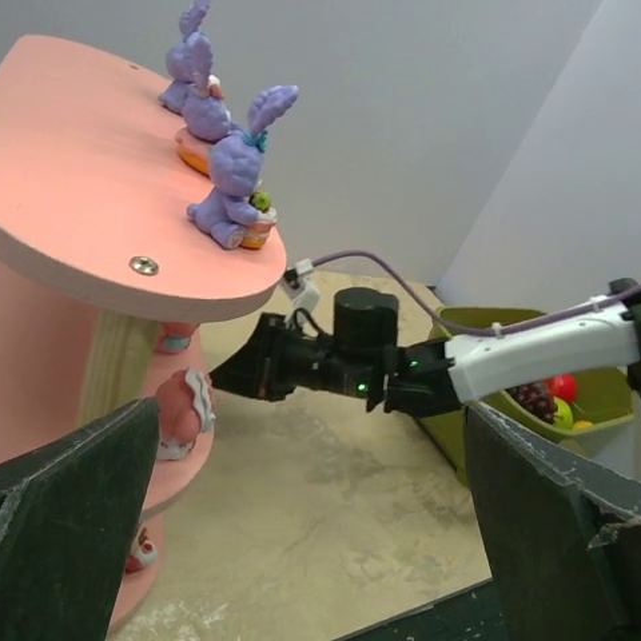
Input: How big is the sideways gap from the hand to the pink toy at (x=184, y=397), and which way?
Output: From here, 9.2 centimetres left.
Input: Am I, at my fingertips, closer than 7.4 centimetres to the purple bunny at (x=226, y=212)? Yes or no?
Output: no
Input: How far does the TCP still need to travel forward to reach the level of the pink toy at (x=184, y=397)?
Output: Something like 11.3 centimetres.
